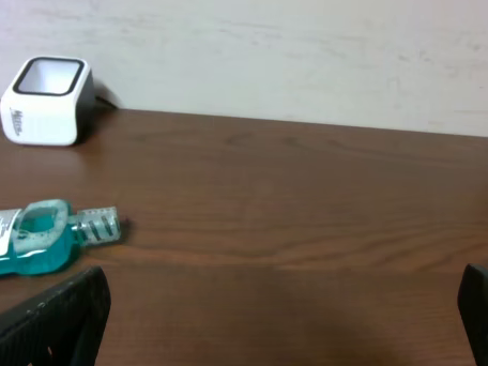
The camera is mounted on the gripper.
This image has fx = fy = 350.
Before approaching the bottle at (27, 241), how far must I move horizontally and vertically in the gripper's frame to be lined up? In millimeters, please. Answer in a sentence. Move the gripper 194 mm left and 86 mm down.
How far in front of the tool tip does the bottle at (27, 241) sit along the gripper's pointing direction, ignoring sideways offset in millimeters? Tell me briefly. 144 mm from the fingertips.
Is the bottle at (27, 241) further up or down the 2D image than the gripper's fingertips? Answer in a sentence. The bottle at (27, 241) is further up in the 2D image.
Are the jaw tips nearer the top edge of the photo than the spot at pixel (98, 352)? Yes.
